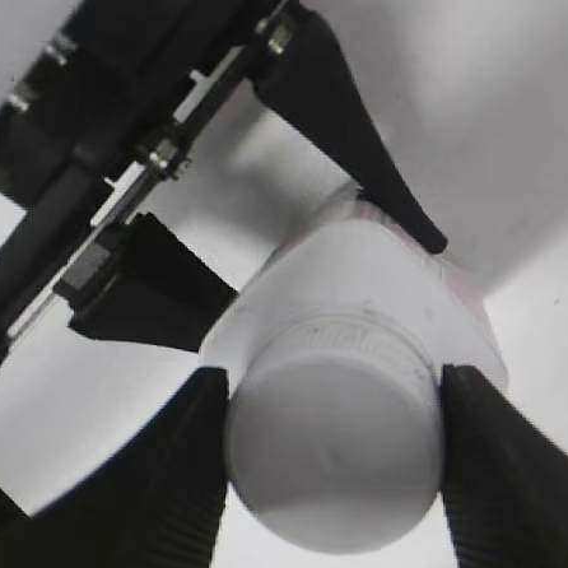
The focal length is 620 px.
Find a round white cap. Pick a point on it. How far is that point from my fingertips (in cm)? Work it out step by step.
Where the fingertips would meet: at (337, 413), depth ~ 12.1 cm
Round white cap: at (335, 423), depth ~ 10.7 cm
Forward = object depth - fingertip depth = 10.7 - 12.1 = -1.4 cm
Right of the fingertips ~ 0.0 cm
Down from the fingertips ~ -0.1 cm
Total distance = sqrt(forward**2 + right**2 + down**2) = sqrt((-1.4)**2 + 0.0**2 + (-0.1)**2) = 1.4 cm
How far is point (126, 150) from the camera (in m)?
0.133
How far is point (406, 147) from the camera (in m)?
0.215
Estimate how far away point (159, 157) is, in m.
0.136
